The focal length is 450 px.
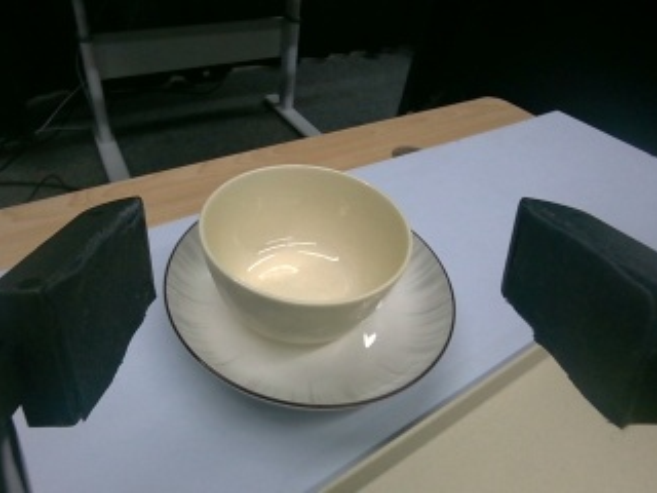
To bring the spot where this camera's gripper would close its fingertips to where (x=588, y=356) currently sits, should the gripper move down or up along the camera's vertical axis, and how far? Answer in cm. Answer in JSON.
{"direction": "down", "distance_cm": 2.4}

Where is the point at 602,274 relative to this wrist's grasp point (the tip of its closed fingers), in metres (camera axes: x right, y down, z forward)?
(0.048, 0.009, -0.031)

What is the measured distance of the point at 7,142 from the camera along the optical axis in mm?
1507

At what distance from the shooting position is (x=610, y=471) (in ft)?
0.818

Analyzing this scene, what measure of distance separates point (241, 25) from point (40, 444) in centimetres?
160.3

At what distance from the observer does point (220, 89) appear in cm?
197.8

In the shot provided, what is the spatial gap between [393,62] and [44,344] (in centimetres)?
262.1

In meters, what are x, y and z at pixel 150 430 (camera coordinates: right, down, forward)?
(-0.094, 0.097, 0.228)

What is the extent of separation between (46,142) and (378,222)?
1.677 m

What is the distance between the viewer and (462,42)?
4.355 ft

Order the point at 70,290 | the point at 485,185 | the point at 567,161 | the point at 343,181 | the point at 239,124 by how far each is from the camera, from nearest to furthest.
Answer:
the point at 70,290
the point at 343,181
the point at 485,185
the point at 567,161
the point at 239,124

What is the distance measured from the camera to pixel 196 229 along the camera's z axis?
0.987 feet

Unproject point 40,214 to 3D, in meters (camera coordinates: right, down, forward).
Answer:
(-0.247, -0.027, 0.364)

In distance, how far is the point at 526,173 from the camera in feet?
1.576

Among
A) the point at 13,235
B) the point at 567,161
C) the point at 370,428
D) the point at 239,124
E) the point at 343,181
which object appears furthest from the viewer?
the point at 239,124

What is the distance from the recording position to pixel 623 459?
0.256 m

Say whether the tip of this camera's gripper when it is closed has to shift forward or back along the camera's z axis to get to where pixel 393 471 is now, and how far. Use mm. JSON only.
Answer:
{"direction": "forward", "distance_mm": 123}

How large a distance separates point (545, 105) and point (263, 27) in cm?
102.0

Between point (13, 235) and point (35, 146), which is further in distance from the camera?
point (35, 146)

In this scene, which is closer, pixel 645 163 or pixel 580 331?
pixel 580 331

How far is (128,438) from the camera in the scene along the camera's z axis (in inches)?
8.79

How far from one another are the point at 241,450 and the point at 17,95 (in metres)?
1.654

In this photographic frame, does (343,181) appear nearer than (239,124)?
Yes

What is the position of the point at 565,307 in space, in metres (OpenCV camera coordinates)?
(0.044, 0.011, 0.085)

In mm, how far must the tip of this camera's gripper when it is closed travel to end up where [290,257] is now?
217

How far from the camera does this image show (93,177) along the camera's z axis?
1.427 meters

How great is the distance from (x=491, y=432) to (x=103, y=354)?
239 mm
